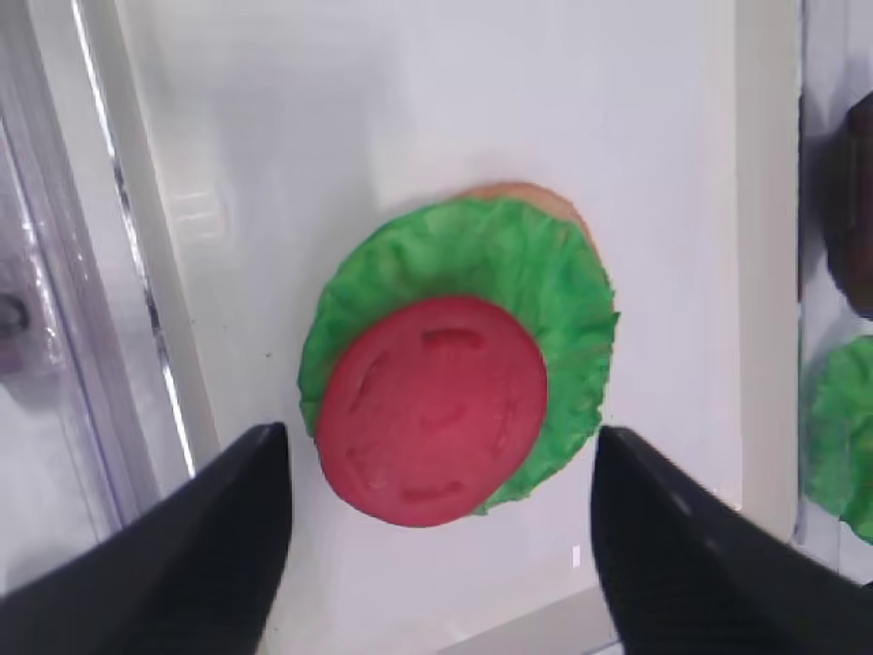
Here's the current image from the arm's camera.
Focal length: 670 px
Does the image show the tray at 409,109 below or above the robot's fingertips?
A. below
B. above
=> B. above
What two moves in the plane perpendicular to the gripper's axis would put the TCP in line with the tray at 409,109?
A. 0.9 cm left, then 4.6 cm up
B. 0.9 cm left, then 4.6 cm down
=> A. 0.9 cm left, then 4.6 cm up
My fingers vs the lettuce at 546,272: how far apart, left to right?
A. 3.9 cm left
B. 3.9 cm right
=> B. 3.9 cm right
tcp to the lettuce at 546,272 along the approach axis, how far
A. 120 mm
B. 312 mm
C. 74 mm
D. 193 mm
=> A. 120 mm
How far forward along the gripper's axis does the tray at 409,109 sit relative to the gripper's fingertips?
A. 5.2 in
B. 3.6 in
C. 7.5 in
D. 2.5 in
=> A. 5.2 in
